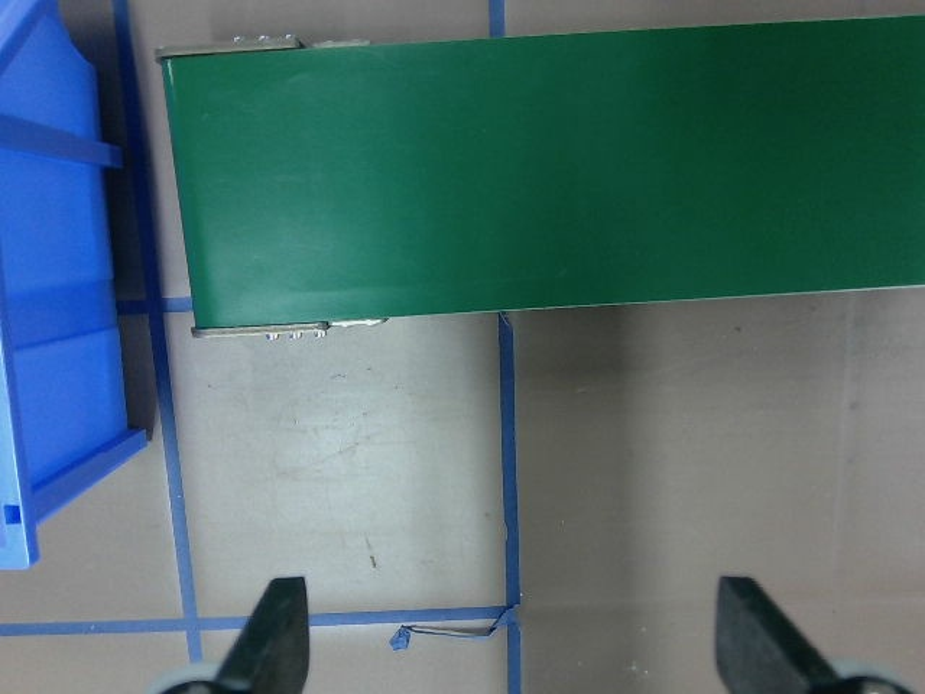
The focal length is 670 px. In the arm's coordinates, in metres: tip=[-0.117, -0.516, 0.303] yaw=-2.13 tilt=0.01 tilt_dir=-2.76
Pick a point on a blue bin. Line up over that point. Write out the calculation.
Blue bin: pixel (65, 434)
Where the gripper would land: (482, 377)
Gap right in the picture ~ -0.246 m
Gap up in the picture ~ -0.014 m
Picture right, in the arm's axes = (cos(yaw), sin(yaw)) = (cos(-2.13), sin(-2.13)) = (-0.531, -0.848)
Picture up, in the arm's axes = (-sin(yaw), cos(yaw)) = (0.848, -0.531)
Move = gap right * picture right + gap up * picture up = -0.246 * (-0.531, -0.848) + (-0.014) * (0.848, -0.531) = (0.119, 0.216) m
New position = tip + move = (-0.117, -0.516) + (0.119, 0.216) = (0.002, -0.300) m
Length of the move = sqrt(0.119**2 + 0.216**2) = 0.247 m
Already lined up (within 0.02 m)? 0.247 >= 0.02, so no
